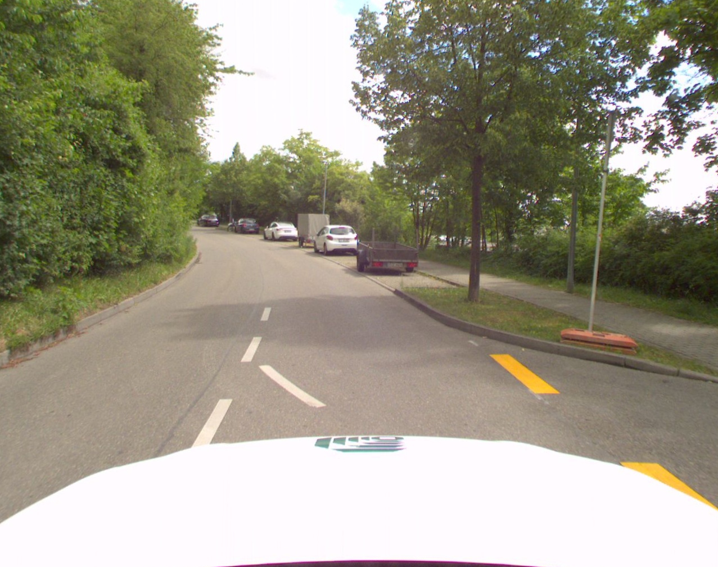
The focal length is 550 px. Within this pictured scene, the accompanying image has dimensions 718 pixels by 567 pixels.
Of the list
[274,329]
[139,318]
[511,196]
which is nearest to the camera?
[274,329]

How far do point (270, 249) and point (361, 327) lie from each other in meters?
24.8

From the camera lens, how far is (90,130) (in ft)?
32.7

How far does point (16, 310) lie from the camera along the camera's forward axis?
24.8ft

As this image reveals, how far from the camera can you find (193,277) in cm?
1714

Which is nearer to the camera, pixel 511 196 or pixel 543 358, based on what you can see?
pixel 543 358

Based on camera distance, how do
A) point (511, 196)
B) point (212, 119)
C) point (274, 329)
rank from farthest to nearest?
point (212, 119) → point (511, 196) → point (274, 329)

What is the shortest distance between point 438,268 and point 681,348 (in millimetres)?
12063

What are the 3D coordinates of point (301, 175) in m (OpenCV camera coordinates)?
(-5.55, -10.26, 51.16)

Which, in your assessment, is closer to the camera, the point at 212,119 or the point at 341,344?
the point at 341,344

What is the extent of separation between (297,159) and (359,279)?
38404 millimetres

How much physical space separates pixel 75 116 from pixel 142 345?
507cm

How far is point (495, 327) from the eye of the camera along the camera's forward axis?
7.87 meters

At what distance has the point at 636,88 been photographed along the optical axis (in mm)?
9667

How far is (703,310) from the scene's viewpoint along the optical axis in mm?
9236

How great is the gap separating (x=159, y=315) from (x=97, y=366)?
358 cm

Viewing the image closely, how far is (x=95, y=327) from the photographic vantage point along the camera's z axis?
879 centimetres

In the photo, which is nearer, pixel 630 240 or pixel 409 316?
pixel 409 316

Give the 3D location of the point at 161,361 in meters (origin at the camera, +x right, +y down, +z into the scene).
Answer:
(-2.36, 0.90, 6.56)

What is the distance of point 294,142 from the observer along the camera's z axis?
5228cm

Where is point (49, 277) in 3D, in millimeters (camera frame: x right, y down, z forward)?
(-5235, -111, 9166)

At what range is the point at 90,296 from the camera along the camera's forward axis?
9.34 m

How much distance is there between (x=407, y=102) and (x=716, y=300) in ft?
20.5
